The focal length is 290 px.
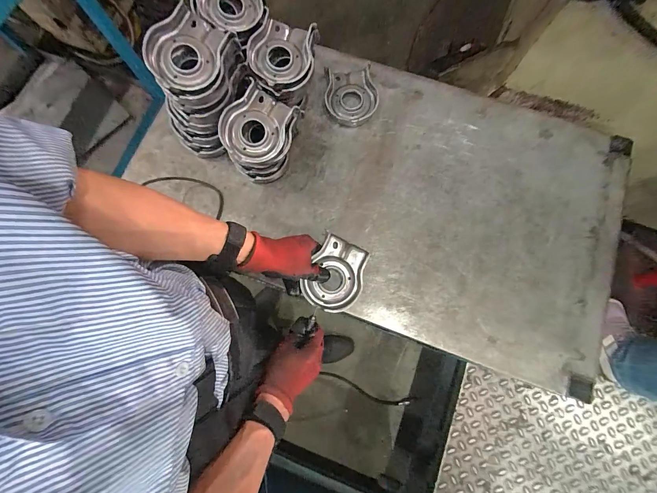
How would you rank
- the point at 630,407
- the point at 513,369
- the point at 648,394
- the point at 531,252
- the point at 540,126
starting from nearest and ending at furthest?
the point at 513,369
the point at 531,252
the point at 540,126
the point at 648,394
the point at 630,407

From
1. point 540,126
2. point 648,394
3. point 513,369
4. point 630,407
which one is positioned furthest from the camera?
point 630,407

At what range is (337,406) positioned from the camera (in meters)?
1.150

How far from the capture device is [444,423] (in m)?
1.058

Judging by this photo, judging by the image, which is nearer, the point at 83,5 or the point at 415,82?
the point at 415,82

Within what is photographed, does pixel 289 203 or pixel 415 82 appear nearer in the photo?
pixel 289 203

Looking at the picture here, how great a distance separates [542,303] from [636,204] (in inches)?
22.33

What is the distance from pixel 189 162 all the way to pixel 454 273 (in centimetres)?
54.5

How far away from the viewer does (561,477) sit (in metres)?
0.807

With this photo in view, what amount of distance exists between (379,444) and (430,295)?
2.952 ft

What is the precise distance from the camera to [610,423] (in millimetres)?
848

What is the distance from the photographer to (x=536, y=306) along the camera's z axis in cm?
49.7

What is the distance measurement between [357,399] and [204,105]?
1123mm

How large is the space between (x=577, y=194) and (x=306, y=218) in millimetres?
504

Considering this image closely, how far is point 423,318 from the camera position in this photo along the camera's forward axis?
49.2 cm

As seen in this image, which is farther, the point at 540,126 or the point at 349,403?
the point at 349,403

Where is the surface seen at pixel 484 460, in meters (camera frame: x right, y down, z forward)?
(0.442, 0.609, 0.826)

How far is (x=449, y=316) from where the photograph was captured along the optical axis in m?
0.494

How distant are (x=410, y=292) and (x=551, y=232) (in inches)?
11.14

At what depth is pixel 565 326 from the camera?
1.594 feet

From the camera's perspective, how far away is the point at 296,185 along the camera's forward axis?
1.811ft

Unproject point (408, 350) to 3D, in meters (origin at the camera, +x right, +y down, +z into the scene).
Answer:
(0.326, 0.424, 1.190)

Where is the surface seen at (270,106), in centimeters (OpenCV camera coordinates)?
(-9.9, -24.1, 49.9)
